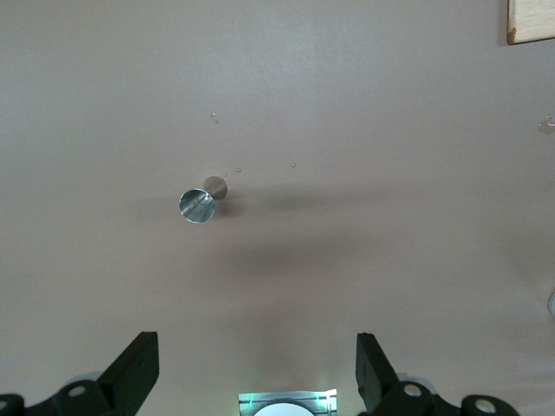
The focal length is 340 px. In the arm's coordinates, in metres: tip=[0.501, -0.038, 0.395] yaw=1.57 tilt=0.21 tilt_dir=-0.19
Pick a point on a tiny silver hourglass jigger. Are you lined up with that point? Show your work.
Tiny silver hourglass jigger: at (201, 199)
Where the gripper would land: (283, 177)
Gap right in the picture ≈ -0.108 m
Gap up in the picture ≈ -0.009 m
Picture right, in the arm's axes = (cos(yaw), sin(yaw)) = (cos(1.57), sin(1.57)) = (0.001, 1.000)
Picture up, in the arm's axes = (-sin(yaw), cos(yaw)) = (-1.000, 0.001)
Move = gap right × picture right + gap up × picture up = -0.108 × (0.001, 1.000) + (-0.009) × (-1.000, 0.001) = (0.009, -0.108) m
Goal = tip + move = (0.501, -0.038) + (0.009, -0.108) = (0.510, -0.146) m
Length of the move = √(0.009² + (-0.108)²) = 0.108 m
Lined up (within 0.02 m)? 0.108 ≥ 0.02, so no
